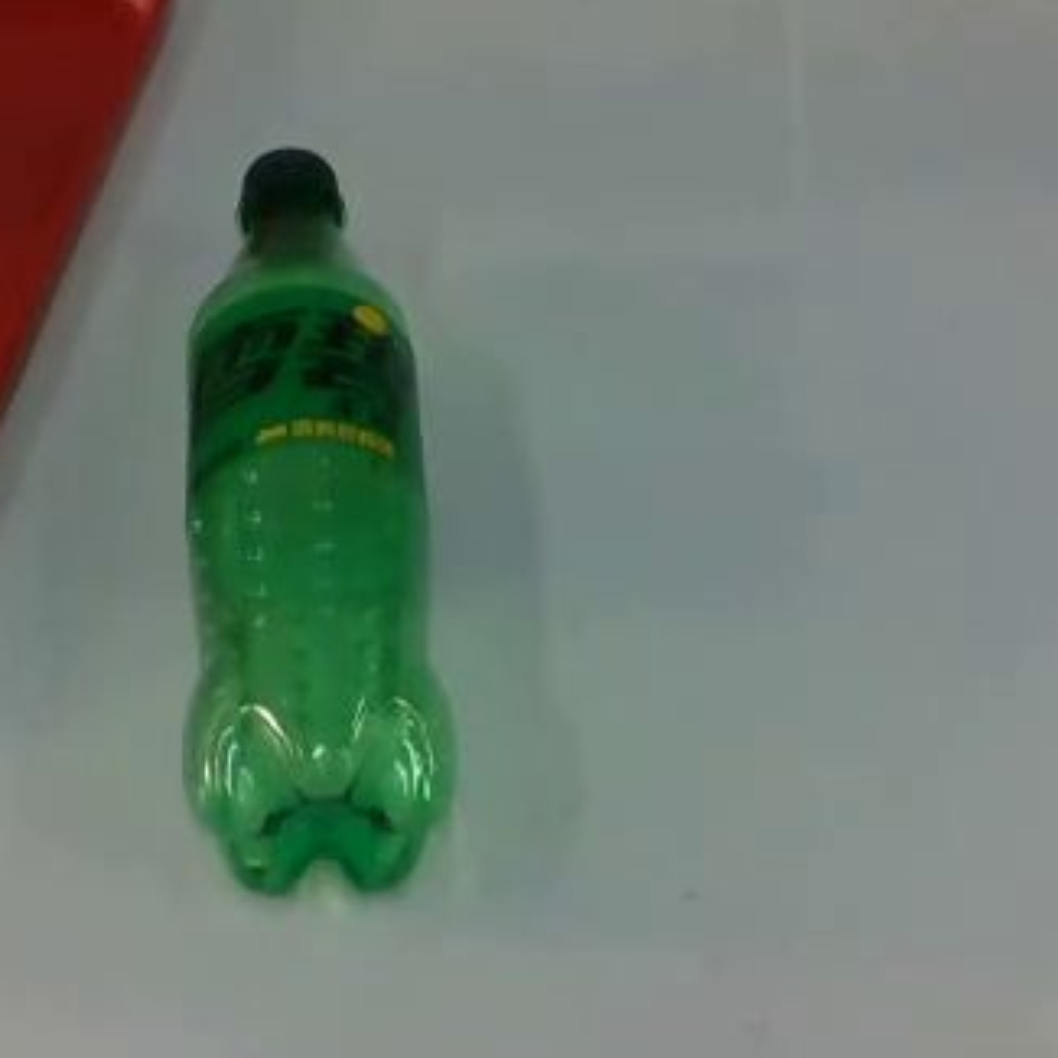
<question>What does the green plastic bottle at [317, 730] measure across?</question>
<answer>Around 57 millimetres, I'd say.</answer>
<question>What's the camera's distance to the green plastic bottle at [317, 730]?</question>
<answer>I'd say 439 millimetres.</answer>
